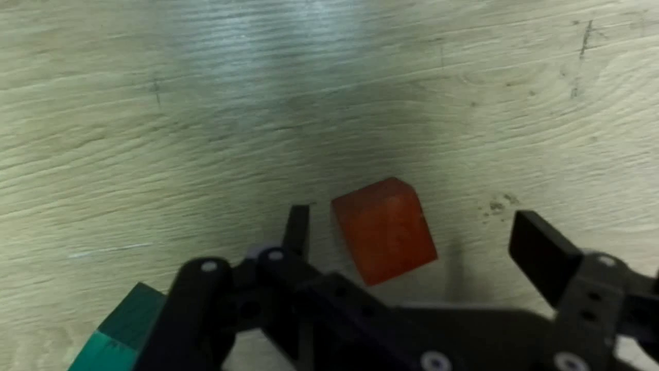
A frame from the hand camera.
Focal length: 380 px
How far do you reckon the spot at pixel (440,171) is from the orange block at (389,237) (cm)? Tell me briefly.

approx 6.2 centimeters

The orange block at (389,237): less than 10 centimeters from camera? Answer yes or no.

no

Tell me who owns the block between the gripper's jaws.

I can't tell who owns the block from this photo.

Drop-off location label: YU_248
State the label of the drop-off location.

YU_248

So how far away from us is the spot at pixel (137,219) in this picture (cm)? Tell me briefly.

20.6 centimeters.

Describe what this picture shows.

A red block sits on a light wood-grain surface between the black jaws of a gripper, with part of a teal-green object visible at the lower left.

